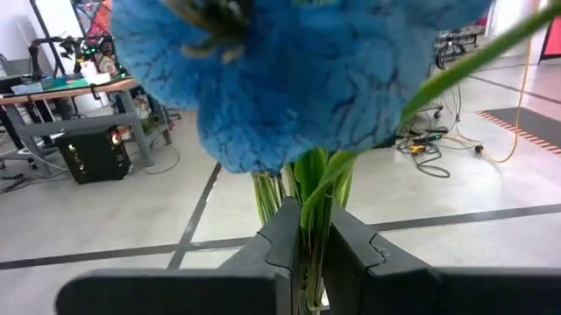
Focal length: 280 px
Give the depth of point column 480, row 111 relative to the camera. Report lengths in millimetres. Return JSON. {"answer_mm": 3045}
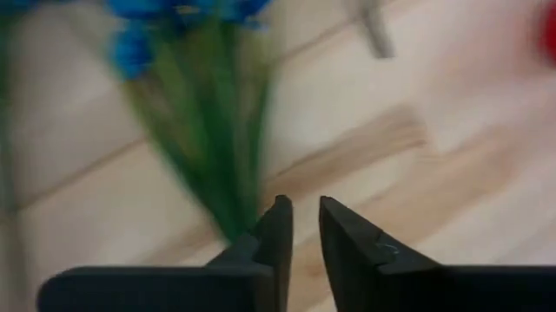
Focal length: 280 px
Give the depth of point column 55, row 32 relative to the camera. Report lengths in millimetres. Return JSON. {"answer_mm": 146}
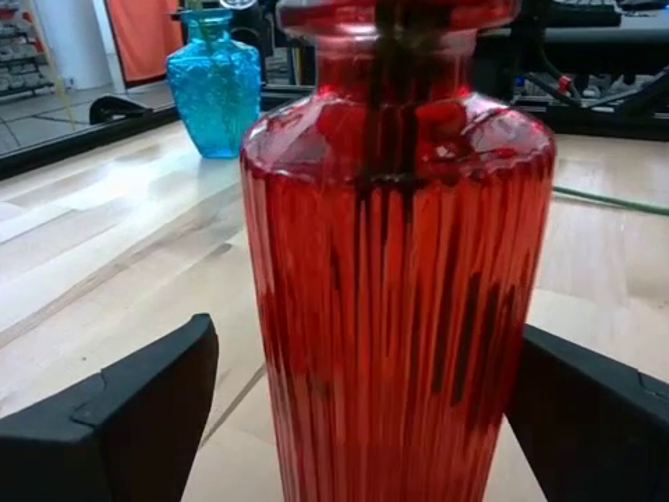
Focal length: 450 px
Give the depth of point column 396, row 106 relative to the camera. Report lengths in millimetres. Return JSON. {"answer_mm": 64}
